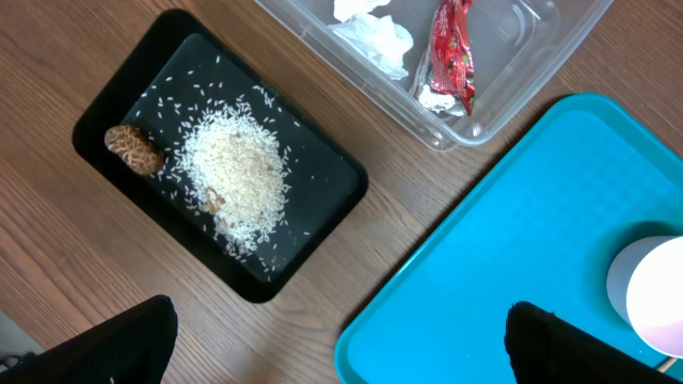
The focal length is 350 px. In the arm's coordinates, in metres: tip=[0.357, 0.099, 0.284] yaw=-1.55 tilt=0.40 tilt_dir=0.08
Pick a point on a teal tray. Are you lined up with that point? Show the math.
Teal tray: pixel (580, 193)
Spot straight below the gripper: (348, 208)
Error right in the image ≈ 0.249 m
Error up in the image ≈ 0.020 m
Image right, in the arm's axes = (cos(yaw), sin(yaw)) = (cos(-1.55), sin(-1.55)) = (0.021, -1.000)
Image up, in the arm's axes = (-sin(yaw), cos(yaw)) = (1.000, 0.021)
Move = error right · image right + error up · image up = 0.249 · (0.021, -1.000) + 0.020 · (1.000, 0.021) = (0.025, -0.249) m
Target = tip + move = (0.357, 0.099) + (0.025, -0.249) = (0.382, -0.150) m
Length of the move = √(0.025² + (-0.249)²) = 0.250 m
Lined up (within 0.02 m)? 0.250 ≥ 0.02, so no
